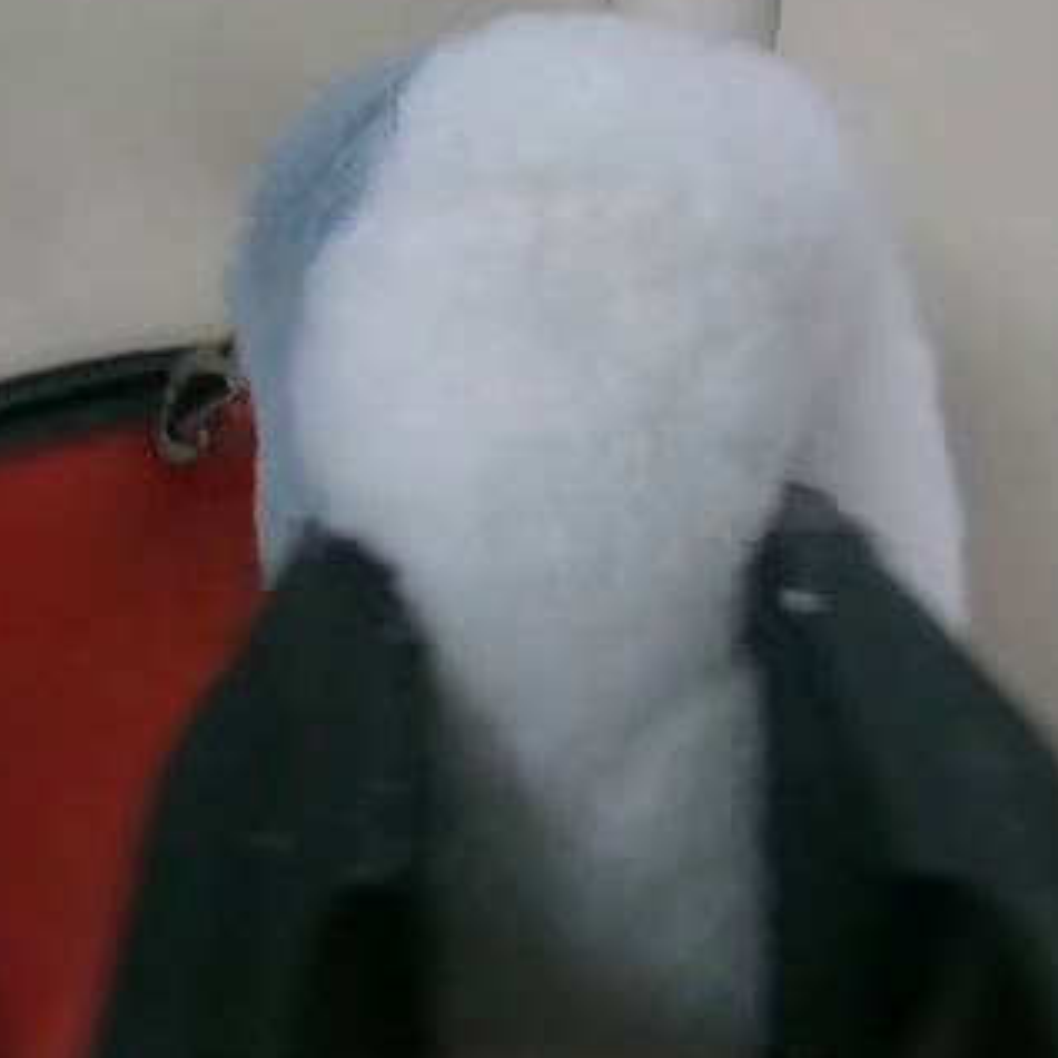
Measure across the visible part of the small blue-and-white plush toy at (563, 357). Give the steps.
Physical size ~ 5.6 cm
Edge pixels: (446, 41), (767, 908)
Size in the image = sqrt((767 - 446)**2 + (908 - 41)**2) = 925 px
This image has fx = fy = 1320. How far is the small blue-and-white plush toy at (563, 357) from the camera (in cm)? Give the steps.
Distance = focal length * physical size / size in the image = 1320 * 5.6 / 925 = 8.0 cm
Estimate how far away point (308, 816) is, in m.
0.064
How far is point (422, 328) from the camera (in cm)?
7.7
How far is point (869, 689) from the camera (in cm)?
6.7
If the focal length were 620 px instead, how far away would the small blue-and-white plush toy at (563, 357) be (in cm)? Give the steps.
Distance = focal length * physical size / size in the image = 620 * 5.6 / 925 = 3.8 cm
